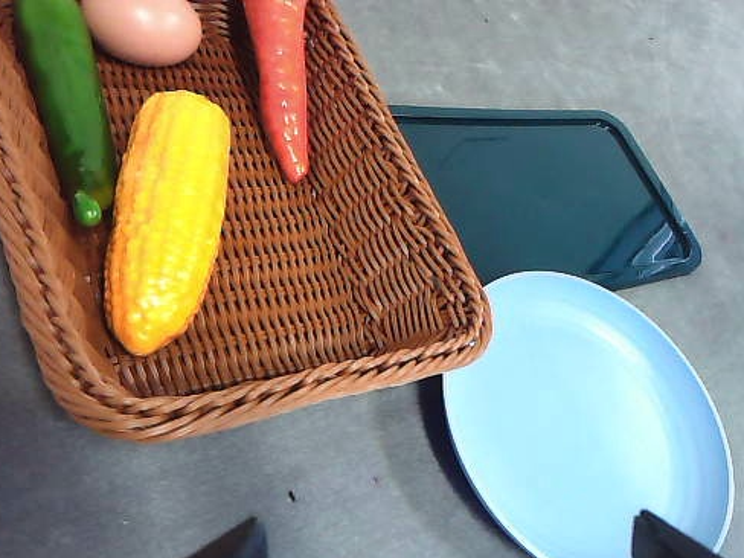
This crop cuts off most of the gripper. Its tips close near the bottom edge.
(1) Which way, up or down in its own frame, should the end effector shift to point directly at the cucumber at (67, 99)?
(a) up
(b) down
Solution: a
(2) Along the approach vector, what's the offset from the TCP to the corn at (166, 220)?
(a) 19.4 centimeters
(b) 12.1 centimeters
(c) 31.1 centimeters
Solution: a
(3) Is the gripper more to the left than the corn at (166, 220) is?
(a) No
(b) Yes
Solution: a
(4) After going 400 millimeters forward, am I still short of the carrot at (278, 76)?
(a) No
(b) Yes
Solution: a
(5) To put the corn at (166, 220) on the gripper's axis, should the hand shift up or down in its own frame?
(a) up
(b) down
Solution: a
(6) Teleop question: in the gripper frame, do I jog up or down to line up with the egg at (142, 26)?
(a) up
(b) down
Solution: a
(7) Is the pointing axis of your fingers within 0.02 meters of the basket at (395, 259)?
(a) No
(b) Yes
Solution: a
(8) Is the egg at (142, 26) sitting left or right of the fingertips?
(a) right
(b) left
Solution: b
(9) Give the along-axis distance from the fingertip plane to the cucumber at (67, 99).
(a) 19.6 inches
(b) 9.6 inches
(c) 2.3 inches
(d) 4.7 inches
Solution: b
